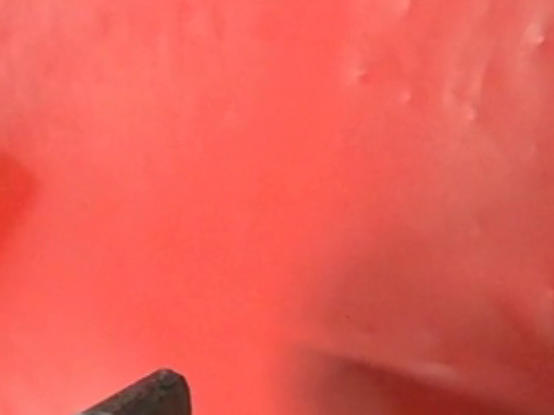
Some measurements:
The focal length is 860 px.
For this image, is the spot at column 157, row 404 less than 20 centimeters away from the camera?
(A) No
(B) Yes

B

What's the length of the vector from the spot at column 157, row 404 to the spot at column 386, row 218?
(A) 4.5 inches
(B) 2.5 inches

B

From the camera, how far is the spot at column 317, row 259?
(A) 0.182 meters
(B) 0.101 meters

A

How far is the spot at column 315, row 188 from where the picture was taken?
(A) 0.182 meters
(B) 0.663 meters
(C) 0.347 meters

A

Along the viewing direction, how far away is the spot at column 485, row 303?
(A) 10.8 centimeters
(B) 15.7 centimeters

B

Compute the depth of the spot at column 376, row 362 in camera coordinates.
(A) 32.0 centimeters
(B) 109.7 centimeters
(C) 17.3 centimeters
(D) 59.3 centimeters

C

